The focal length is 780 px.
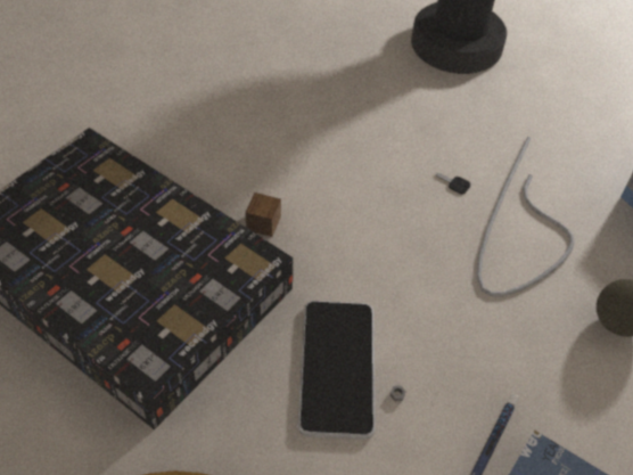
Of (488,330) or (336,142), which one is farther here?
(336,142)

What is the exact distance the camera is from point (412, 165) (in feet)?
3.018

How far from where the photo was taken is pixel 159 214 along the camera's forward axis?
0.786 m

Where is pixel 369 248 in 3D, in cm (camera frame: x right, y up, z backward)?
(5.7, -1.2, -83.8)

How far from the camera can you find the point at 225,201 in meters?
0.874

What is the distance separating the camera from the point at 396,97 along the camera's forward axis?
0.997 metres

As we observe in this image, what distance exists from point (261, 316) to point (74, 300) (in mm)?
178

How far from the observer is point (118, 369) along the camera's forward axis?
2.208ft

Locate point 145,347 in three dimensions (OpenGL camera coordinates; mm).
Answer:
(-152, -98, -687)

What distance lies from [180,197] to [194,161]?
12.0cm

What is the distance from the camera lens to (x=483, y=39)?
1023 mm

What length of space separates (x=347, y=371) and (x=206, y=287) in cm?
15.5

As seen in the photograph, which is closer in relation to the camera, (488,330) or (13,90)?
(488,330)

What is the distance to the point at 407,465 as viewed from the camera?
27.00 inches

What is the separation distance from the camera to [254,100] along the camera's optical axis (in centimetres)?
98.2

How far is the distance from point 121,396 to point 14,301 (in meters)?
0.140
